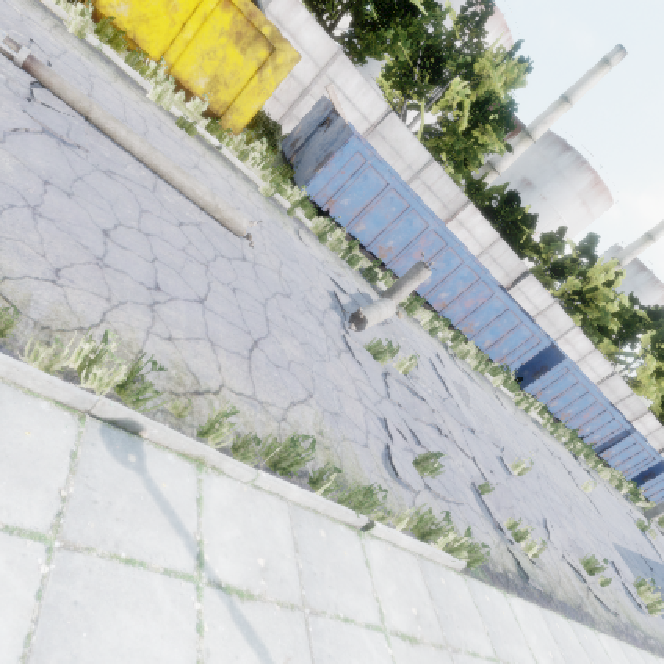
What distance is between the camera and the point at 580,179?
59.1 m

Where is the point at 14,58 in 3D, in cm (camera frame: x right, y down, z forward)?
(-404, -347, 636)

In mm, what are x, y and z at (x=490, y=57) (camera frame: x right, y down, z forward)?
(7255, -12552, 23597)

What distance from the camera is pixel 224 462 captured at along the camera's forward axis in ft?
13.5

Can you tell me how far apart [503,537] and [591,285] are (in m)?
27.4

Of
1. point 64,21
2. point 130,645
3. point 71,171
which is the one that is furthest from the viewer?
point 64,21

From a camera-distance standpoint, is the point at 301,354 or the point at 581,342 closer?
the point at 301,354

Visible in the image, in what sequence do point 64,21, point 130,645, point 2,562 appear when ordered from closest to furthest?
point 2,562 → point 130,645 → point 64,21

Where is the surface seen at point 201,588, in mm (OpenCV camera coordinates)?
(-877, 1718, 3278)

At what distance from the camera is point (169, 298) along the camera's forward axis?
5494mm

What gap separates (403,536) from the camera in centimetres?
547

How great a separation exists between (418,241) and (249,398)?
1179 cm

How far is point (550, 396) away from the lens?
21958mm

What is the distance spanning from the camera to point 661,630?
467 inches

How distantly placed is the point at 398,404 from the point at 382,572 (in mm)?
4025

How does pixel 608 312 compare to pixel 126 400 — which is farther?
pixel 608 312

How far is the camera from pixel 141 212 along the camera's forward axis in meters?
6.41

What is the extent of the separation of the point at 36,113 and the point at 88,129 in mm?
829

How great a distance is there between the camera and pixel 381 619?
4.46 meters

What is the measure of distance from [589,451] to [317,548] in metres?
20.6

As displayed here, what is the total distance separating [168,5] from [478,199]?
22971mm

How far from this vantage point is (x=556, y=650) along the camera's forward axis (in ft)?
22.2

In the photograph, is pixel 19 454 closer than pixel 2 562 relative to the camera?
No
